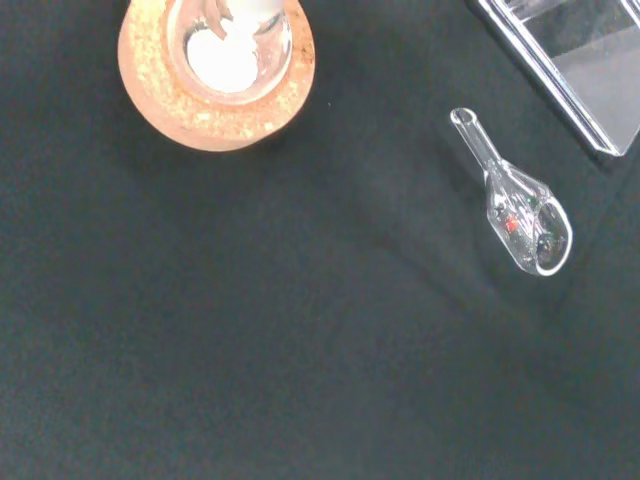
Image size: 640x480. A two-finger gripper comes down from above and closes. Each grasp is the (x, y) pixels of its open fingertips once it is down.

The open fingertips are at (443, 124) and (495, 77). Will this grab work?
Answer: No

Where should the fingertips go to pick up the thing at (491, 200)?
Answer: [[479, 219], [524, 167]]

